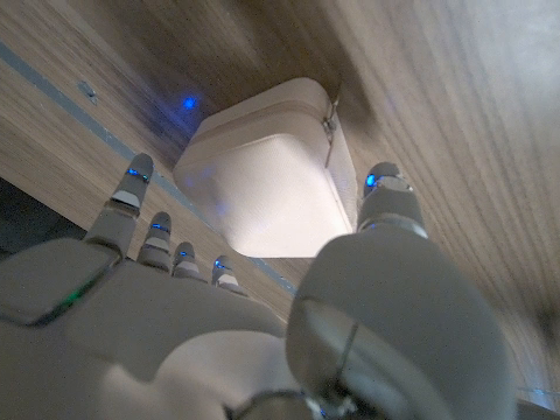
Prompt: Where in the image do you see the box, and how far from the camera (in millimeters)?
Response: column 268, row 175, 132 millimetres

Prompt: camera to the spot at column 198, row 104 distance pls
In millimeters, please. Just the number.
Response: 167

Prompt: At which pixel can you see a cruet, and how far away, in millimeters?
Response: No cruet visible

